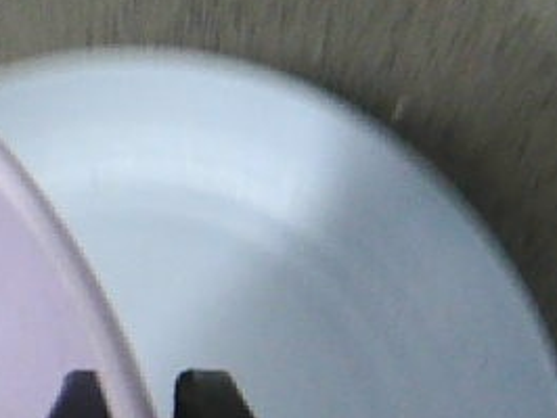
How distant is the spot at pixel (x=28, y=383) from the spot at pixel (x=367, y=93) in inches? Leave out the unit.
6.4
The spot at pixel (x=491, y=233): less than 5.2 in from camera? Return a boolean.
false
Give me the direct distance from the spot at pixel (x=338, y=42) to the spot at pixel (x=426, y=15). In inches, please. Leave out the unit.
1.0
